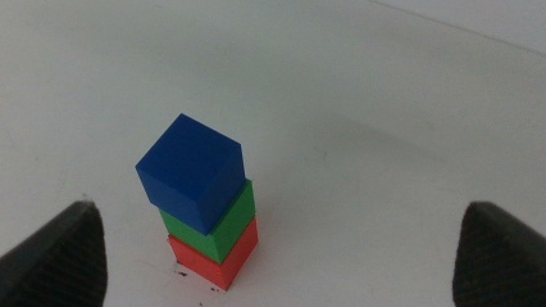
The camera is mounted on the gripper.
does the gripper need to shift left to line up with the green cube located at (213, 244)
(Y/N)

Y

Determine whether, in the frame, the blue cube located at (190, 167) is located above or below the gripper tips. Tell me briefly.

In the frame, the blue cube located at (190, 167) is above the gripper tips.

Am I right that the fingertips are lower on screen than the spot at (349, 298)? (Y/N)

N.

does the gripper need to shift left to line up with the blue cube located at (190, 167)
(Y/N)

Y

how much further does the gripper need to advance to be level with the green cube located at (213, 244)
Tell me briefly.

About 0.240 meters, forward only.

